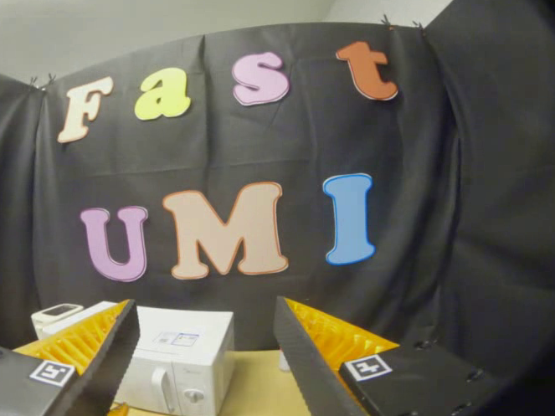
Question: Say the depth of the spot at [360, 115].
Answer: 86.0 centimetres

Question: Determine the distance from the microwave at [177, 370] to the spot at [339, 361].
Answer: 48.9 centimetres

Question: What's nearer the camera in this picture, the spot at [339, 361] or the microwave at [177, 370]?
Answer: the spot at [339, 361]

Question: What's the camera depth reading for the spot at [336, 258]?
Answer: 84.7 centimetres

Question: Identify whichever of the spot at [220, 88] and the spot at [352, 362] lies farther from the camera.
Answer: the spot at [220, 88]

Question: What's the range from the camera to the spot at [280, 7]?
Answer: 154.4 centimetres

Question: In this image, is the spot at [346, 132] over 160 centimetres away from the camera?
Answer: nope

